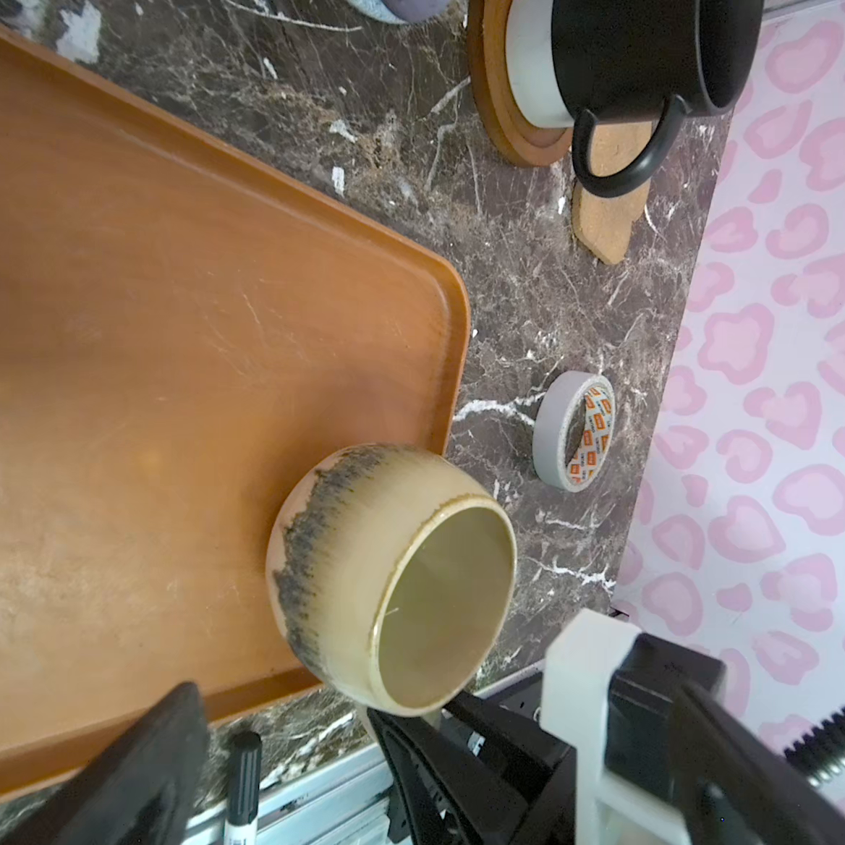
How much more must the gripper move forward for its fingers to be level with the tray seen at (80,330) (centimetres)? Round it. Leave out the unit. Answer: 10
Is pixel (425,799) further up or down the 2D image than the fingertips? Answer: Down
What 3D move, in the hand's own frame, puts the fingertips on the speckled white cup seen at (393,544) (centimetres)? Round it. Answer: 1 left, 2 down, 8 forward
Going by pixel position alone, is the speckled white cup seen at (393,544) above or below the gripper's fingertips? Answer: Above
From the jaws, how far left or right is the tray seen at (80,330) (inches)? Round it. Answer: 5 left
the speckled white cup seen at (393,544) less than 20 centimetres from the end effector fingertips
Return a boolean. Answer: True
